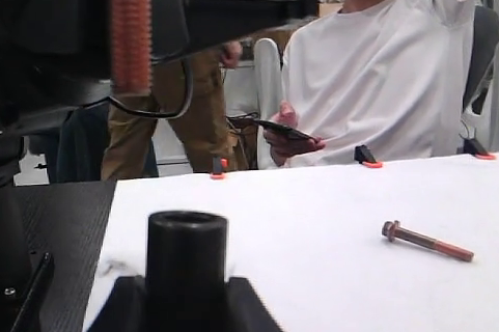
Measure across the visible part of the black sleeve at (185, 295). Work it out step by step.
Actual span ≈ 1.8 cm
Endpoints: (145, 293), (225, 298)
Span in pixels = √((225 - 145)² + (298 - 293)²) = 80 px
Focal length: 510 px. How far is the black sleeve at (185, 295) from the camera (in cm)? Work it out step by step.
Distance = focal length · actual span / span in pixels = 510 · 1.8 / 80 = 11.5 cm
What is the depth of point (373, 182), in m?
0.612
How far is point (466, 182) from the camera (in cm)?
59.6
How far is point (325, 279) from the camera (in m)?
0.414
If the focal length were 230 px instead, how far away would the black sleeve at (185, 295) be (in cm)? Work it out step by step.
Distance = focal length · actual span / span in pixels = 230 · 1.8 / 80 = 5.2 cm
